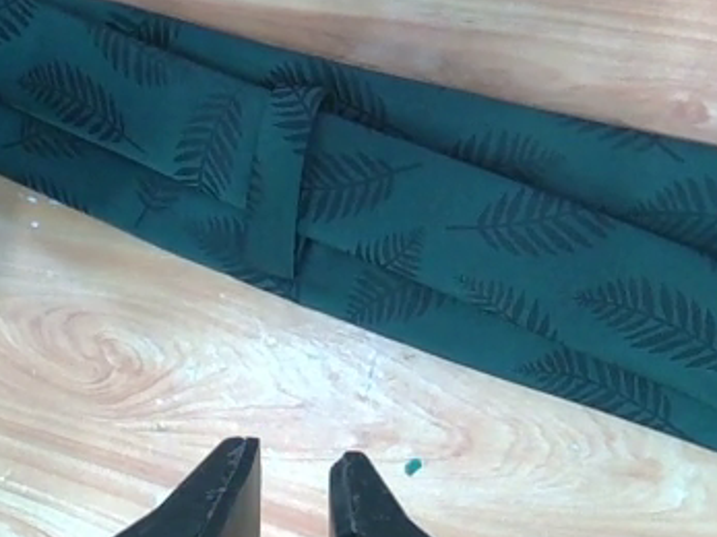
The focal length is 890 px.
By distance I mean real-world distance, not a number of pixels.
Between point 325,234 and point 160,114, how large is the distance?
2.15 inches

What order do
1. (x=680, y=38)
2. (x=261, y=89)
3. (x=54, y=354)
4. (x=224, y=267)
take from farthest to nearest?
(x=54, y=354) > (x=224, y=267) > (x=261, y=89) > (x=680, y=38)

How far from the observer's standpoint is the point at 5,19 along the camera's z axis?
0.249 metres

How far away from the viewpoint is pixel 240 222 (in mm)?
244

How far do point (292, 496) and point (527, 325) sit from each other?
0.096 metres

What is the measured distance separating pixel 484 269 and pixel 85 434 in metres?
0.149

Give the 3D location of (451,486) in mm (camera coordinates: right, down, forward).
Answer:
(26, 62, 248)

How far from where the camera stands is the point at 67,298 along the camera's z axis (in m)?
0.277

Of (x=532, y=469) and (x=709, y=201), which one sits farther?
(x=532, y=469)

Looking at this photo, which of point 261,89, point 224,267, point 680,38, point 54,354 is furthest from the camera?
point 54,354

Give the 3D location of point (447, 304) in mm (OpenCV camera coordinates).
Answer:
(23, 10, 231)

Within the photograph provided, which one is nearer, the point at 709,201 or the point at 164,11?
the point at 709,201

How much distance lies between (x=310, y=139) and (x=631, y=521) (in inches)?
5.13

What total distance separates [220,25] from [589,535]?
0.555 ft

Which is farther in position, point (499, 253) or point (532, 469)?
point (532, 469)

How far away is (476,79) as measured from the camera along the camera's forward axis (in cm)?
22.2

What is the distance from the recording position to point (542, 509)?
24.0 cm

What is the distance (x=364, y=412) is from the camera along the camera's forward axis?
0.251 m

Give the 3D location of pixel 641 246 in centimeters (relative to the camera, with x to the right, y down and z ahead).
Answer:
(6.5, -0.5, 20.7)

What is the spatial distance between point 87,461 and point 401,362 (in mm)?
118

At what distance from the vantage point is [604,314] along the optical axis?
0.212 metres

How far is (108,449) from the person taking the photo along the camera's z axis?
0.936ft

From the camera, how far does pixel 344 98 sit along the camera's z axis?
0.748 feet
